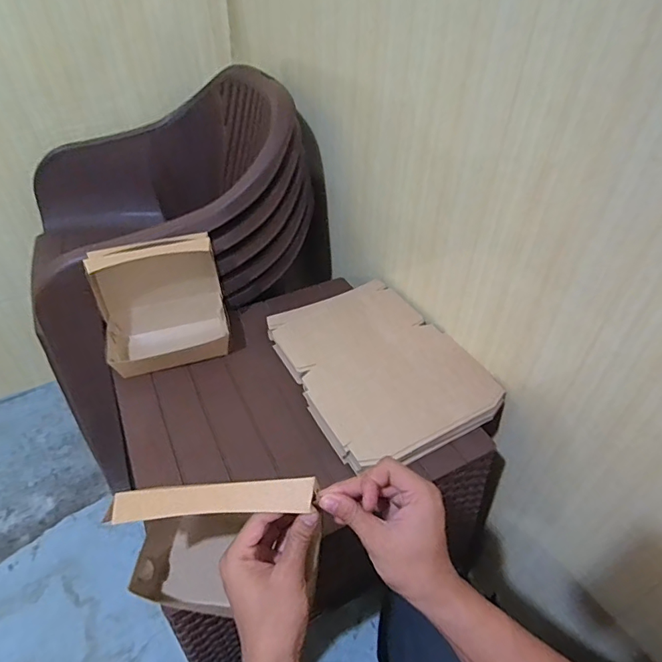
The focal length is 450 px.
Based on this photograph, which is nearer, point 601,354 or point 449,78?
point 601,354

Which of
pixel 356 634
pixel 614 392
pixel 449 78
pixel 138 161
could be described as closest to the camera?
pixel 614 392

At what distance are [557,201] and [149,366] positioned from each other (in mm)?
613

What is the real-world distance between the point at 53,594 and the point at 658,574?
1.17 m

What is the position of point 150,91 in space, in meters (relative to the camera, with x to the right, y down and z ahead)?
(-0.471, -0.625, 1.187)

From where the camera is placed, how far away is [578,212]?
18.85 inches

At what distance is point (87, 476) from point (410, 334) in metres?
1.04

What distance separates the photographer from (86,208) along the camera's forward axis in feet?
3.64

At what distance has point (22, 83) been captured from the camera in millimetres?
1054

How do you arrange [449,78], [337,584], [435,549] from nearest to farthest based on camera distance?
[435,549] → [449,78] → [337,584]

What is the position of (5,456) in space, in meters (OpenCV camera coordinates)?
(-0.934, 0.359, 1.302)

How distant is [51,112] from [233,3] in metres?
0.51

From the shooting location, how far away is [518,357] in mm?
621

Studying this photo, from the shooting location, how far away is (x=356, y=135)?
80.1cm

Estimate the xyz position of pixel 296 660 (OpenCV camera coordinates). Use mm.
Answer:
(-27, 260, 358)

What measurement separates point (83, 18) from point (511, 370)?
1.21m

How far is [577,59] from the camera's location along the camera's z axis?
42.9 centimetres

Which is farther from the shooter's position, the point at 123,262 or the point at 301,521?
the point at 123,262

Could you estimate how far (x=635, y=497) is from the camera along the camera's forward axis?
1.701 ft

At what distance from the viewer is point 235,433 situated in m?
0.63

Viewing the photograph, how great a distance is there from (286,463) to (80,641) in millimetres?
770

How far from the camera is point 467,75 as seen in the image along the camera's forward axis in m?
0.55

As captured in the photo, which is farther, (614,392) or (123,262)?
(123,262)
